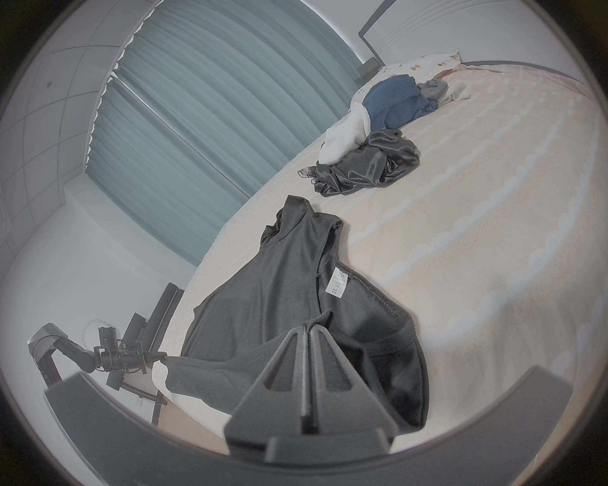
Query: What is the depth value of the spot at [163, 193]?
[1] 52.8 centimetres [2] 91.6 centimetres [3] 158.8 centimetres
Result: [3]
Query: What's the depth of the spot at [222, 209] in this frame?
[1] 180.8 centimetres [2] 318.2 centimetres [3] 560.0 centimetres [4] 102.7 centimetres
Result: [1]
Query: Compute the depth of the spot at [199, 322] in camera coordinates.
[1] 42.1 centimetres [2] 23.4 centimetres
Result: [1]
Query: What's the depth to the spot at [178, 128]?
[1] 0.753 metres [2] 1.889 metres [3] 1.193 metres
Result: [3]
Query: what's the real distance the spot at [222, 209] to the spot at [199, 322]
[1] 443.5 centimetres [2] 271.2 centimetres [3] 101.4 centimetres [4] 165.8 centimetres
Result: [4]
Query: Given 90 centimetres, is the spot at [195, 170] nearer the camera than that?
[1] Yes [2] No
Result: [2]
